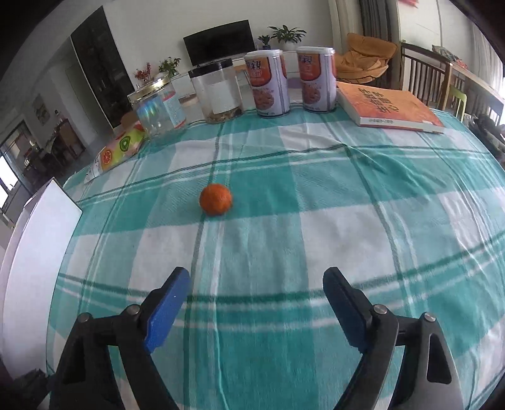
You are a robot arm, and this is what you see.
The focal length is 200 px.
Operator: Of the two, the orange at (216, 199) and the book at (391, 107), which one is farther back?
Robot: The book is deeper.
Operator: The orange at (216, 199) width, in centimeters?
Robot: I'd say 3.3 centimeters.
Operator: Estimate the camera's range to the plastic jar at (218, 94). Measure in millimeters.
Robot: Around 289 millimeters.
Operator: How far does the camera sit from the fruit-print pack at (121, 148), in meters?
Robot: Looks like 0.322 meters.
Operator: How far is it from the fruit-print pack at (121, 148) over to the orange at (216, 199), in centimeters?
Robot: I'd say 31.2 centimeters.
